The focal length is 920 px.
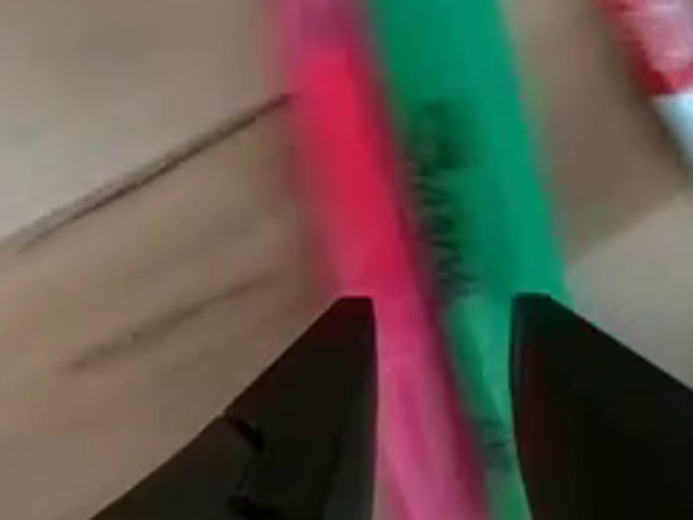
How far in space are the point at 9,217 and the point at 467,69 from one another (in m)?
0.055

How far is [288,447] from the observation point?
0.071m

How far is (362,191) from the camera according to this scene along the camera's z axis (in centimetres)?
11.1

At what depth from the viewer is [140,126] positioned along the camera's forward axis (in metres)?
0.108

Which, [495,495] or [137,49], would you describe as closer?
[137,49]

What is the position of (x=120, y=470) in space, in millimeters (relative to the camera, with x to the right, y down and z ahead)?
(-29, 26, 120)

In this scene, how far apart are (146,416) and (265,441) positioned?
5.2cm

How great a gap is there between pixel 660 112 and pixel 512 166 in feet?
0.122

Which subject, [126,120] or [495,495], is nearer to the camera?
[126,120]

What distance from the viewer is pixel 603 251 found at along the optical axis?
139mm

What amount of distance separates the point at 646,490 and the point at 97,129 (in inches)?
2.78

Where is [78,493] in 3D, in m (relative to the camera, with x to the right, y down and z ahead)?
(-0.034, 0.029, 0.119)

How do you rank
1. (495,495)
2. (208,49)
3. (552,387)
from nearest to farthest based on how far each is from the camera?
1. (552,387)
2. (208,49)
3. (495,495)

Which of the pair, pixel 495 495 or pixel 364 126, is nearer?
pixel 364 126

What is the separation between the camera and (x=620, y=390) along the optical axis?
0.080 meters

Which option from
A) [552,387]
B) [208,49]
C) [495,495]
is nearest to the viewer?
[552,387]

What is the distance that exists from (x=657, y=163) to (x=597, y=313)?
0.081 feet

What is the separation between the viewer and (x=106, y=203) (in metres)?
0.109

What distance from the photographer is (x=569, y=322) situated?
0.097 metres

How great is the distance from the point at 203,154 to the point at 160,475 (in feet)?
0.172

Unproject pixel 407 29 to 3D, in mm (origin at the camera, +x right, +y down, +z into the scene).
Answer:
(7, -26, 104)

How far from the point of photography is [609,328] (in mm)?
144

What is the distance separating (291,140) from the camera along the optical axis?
115 mm
